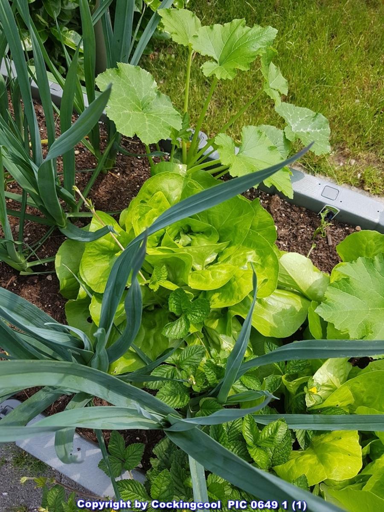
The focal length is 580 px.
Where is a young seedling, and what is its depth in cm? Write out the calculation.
Pixel: (321, 228)
Endpoints: (309, 257), (329, 208)
Apparent size = √((329 - 309)² + (257 - 208)²) = 53 px
Physical size ≈ 10.0 cm
Distance = focal length · physical size / apparent size = 580 · 10.0 / 53 = 109.4 cm
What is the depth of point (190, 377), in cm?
81.7
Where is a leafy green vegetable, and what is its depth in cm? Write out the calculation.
Pixel: (324, 459)
Endpoints: (277, 473), (360, 448)
Apparent size = √((360 - 277)² + (473 - 448)²) = 87 px
Physical size ≈ 12.2 cm
Distance = focal length · physical size / apparent size = 580 · 12.2 / 87 = 81.3 cm
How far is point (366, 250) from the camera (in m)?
0.950
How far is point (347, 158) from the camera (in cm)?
128.2
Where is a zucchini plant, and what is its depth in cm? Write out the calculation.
Pixel: (219, 66)
Endpoints: (108, 70), (327, 140)
Apparent size = √((327 - 108)² + (140 - 70)²) = 230 px
Physical size ≈ 37.9 cm
Distance = focal length · physical size / apparent size = 580 · 37.9 / 230 = 95.6 cm
